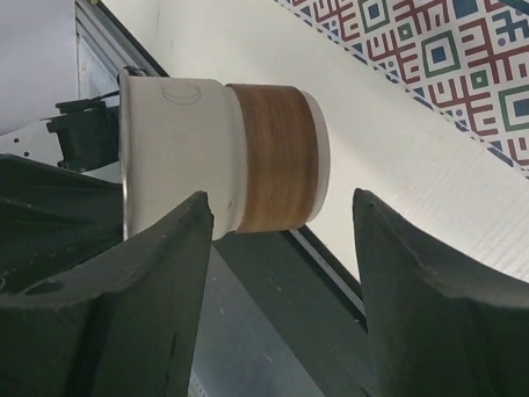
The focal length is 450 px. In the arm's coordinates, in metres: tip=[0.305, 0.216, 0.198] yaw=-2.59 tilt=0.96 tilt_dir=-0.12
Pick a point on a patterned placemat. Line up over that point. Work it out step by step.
Patterned placemat: pixel (456, 29)
Spot straight below the gripper: (519, 102)
Offset right in the picture ≈ -0.043 m
Offset up in the picture ≈ 0.038 m
Picture right, in the arm's axes = (cos(yaw), sin(yaw)) = (cos(-2.59), sin(-2.59)) = (-0.852, -0.524)
Picture up, in the arm's axes = (-sin(yaw), cos(yaw)) = (0.524, -0.852)
Move = offset right · picture right + offset up · picture up = -0.043 · (-0.852, -0.524) + 0.038 · (0.524, -0.852) = (0.057, -0.010) m
New position = tip + move = (0.305, 0.216) + (0.057, -0.010) = (0.362, 0.206) m
Distance to move = √(0.057² + (-0.010)²) = 0.058 m
Lined up already (within 0.02 m)? 0.058 ≥ 0.02, so no
